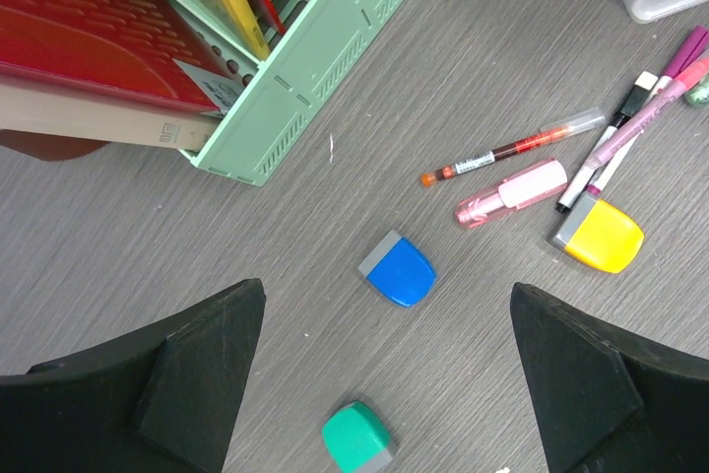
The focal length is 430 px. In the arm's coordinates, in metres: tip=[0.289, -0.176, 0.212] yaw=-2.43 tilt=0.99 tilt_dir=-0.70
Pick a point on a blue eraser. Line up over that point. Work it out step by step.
Blue eraser: pixel (397, 270)
Going straight down, the gripper lands at: (444, 283)
Offset right in the picture ~ -0.033 m
Offset up in the picture ~ 0.010 m
Picture right, in the arm's axes = (cos(yaw), sin(yaw)) = (cos(-2.43), sin(-2.43)) = (-0.757, -0.653)
Picture up, in the arm's axes = (-sin(yaw), cos(yaw)) = (0.653, -0.757)
Move = offset right * picture right + offset up * picture up = -0.033 * (-0.757, -0.653) + 0.010 * (0.653, -0.757) = (0.032, 0.014) m
Goal = tip + move = (0.289, -0.176) + (0.032, 0.014) = (0.321, -0.162) m
Distance to move = sqrt(0.032**2 + 0.014**2) = 0.035 m
Lined up before the move (within 0.02 m)? 0.035 >= 0.02, so no
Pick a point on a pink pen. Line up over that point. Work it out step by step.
Pink pen: pixel (539, 181)
Going straight down, the gripper lands at: (444, 283)
Offset right in the picture ~ 0.072 m
Offset up in the picture ~ 0.075 m
Picture right, in the arm's axes = (cos(yaw), sin(yaw)) = (cos(-2.43), sin(-2.43)) = (-0.757, -0.653)
Picture up, in the arm's axes = (-sin(yaw), cos(yaw)) = (0.653, -0.757)
Move = offset right * picture right + offset up * picture up = 0.072 * (-0.757, -0.653) + 0.075 * (0.653, -0.757) = (-0.006, -0.104) m
Goal = tip + move = (0.289, -0.176) + (-0.006, -0.104) = (0.283, -0.280) m
Distance to move = sqrt((-0.006)**2 + (-0.104)**2) = 0.104 m
Lined up before the move (within 0.02 m)? 0.104 >= 0.02, so no
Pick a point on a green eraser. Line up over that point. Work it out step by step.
Green eraser: pixel (359, 442)
Going straight down, the gripper lands at: (444, 283)
Offset right in the picture ~ -0.064 m
Offset up in the picture ~ -0.122 m
Picture right, in the arm's axes = (cos(yaw), sin(yaw)) = (cos(-2.43), sin(-2.43)) = (-0.757, -0.653)
Picture up, in the arm's axes = (-sin(yaw), cos(yaw)) = (0.653, -0.757)
Move = offset right * picture right + offset up * picture up = -0.064 * (-0.757, -0.653) + (-0.122) * (0.653, -0.757) = (-0.031, 0.134) m
Goal = tip + move = (0.289, -0.176) + (-0.031, 0.134) = (0.258, -0.042) m
Distance to move = sqrt((-0.031)**2 + 0.134**2) = 0.138 m
Lined up before the move (within 0.02 m)? 0.138 >= 0.02, so no
